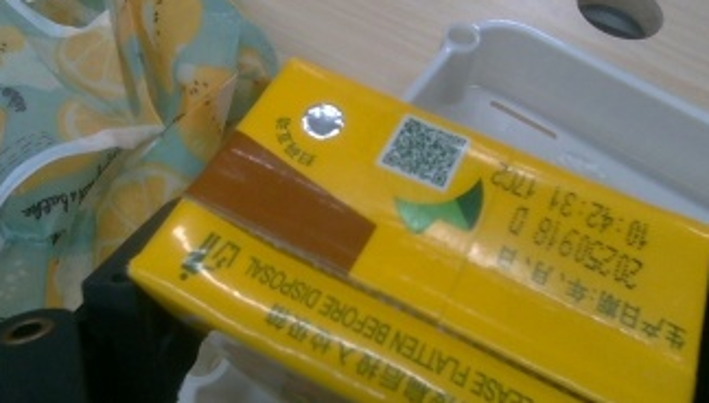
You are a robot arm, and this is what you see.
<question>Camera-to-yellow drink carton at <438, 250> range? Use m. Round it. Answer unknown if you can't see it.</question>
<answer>0.07 meters.</answer>
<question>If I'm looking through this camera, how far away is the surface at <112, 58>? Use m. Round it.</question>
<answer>Roughly 0.18 meters.</answer>
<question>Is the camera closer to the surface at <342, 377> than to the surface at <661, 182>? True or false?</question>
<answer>True.</answer>
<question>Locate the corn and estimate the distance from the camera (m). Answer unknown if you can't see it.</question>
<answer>unknown</answer>
